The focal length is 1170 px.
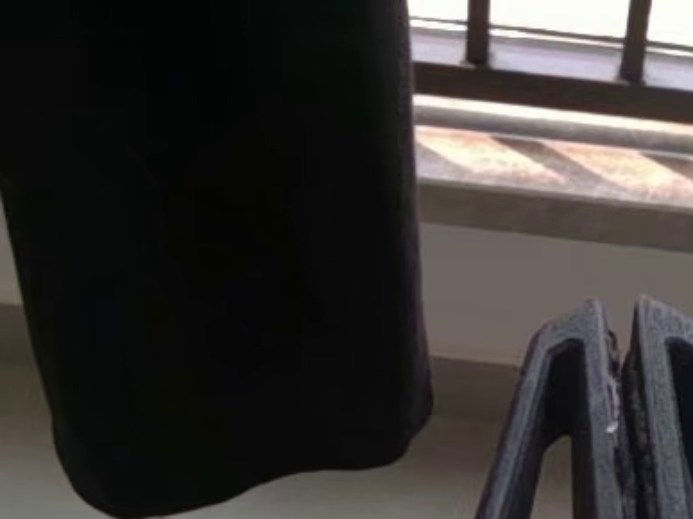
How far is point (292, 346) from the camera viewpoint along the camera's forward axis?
382 mm

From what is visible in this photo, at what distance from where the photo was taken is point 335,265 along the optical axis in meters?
0.36

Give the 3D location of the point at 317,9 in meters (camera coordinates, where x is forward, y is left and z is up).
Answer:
(0.302, 0.007, 0.062)

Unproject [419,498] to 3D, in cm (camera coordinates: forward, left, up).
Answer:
(103.5, -6.4, -21.5)

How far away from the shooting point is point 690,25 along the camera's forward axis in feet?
3.14

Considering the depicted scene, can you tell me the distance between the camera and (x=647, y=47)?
933 mm

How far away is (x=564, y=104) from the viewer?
97.1 cm

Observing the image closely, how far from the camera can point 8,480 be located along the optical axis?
1.08 metres

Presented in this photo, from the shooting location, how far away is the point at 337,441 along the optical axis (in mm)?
410

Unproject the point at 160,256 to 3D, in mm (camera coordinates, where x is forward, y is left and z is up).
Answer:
(357, 54, 0)

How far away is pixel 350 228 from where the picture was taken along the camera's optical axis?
355 millimetres

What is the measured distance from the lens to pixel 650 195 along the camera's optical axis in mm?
917

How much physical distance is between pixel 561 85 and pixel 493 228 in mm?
129

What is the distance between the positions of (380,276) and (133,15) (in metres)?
0.11

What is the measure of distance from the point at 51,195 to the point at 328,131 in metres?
0.08
